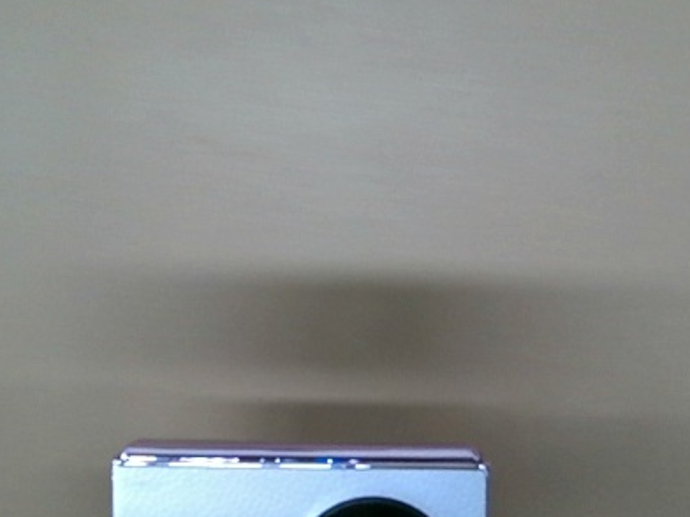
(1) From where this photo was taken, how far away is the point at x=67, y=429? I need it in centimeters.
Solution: Around 22.9 centimeters.
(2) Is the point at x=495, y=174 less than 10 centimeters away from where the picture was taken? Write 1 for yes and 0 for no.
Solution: 0
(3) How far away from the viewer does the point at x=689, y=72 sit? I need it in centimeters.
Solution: Around 21.2 centimeters.
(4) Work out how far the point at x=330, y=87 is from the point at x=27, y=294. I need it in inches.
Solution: Around 4.7 inches.
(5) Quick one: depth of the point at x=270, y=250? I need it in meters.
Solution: Around 0.221 meters.
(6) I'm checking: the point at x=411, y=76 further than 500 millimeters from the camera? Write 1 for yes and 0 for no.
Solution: 0
